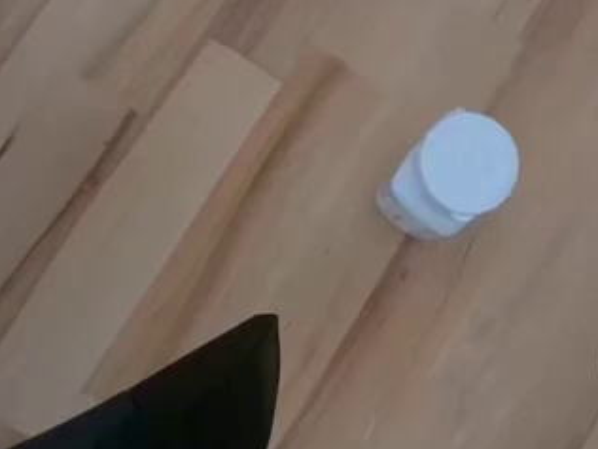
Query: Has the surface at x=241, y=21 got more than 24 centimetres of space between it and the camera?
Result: yes
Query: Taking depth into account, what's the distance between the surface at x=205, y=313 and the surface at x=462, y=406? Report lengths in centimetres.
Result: approximately 13.7 centimetres
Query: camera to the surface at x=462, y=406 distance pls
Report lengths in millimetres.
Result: approximately 303 millimetres
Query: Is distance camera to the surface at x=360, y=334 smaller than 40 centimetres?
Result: yes
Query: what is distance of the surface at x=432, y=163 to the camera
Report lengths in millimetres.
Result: approximately 226 millimetres
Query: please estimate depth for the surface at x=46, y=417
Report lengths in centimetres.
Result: approximately 30.4 centimetres
